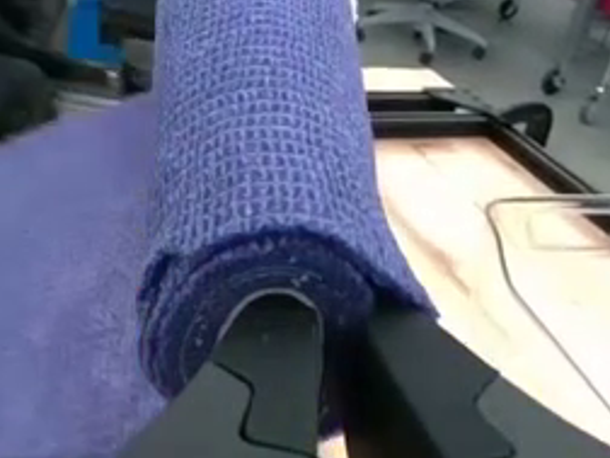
distance camera the surface at (272, 439)
[cm]
Measured from the camera, the surface at (272, 439) is 6.3 centimetres away.

What's the range from the camera to the surface at (407, 141)? [cm]
The camera sees the surface at (407, 141) at a depth of 78.1 centimetres.

What's the range from the camera to the surface at (25, 262)? [cm]
As far as I can tell, the surface at (25, 262) is 16.2 centimetres from the camera.

